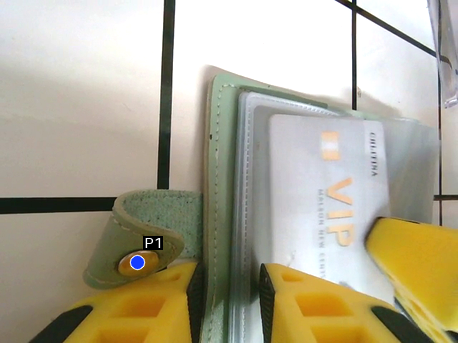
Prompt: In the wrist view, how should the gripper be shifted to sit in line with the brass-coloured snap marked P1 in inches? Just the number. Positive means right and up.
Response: (-1.0, 0.6)

